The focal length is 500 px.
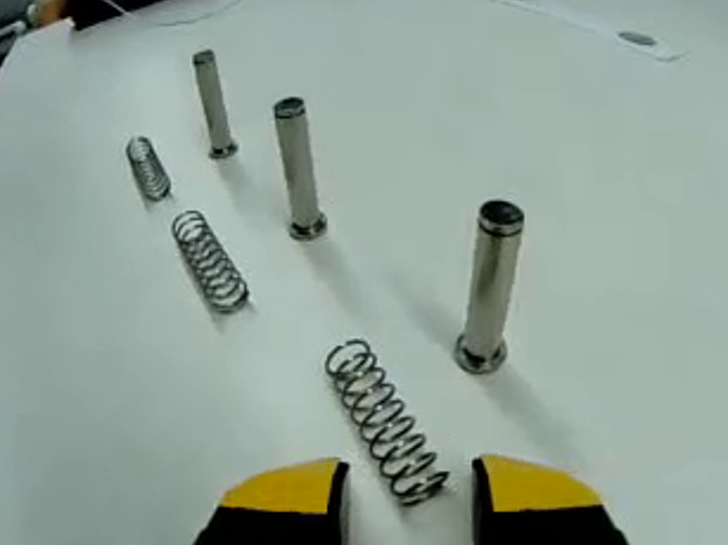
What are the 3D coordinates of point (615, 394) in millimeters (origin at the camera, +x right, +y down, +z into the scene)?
(79, 41, 142)

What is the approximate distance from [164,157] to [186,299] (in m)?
0.12

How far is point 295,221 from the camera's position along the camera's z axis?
20.5 centimetres

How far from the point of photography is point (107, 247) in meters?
0.21

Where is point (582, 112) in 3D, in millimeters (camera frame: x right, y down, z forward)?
(135, -98, 277)

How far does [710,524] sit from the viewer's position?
0.10 meters

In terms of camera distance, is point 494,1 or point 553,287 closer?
point 553,287

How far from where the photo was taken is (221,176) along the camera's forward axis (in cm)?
24.6

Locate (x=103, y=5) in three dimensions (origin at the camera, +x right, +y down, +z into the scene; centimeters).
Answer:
(-38.7, -36.8, 57.1)

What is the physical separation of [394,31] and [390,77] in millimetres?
108

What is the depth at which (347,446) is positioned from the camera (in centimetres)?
13.9

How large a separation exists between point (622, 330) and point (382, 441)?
0.09 m

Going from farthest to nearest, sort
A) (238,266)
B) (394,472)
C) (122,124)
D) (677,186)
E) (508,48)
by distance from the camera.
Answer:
(508,48)
(122,124)
(677,186)
(238,266)
(394,472)

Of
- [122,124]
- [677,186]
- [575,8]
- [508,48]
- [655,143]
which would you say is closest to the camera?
[677,186]

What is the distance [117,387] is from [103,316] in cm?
3.8

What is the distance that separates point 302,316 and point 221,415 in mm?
47

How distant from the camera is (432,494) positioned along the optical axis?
125mm

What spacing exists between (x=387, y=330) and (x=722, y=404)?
11.9 cm

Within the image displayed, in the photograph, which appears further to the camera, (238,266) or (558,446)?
(238,266)

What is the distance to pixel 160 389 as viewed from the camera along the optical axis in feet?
0.51

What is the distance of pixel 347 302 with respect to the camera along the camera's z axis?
0.18 m

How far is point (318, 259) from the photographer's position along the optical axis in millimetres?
198
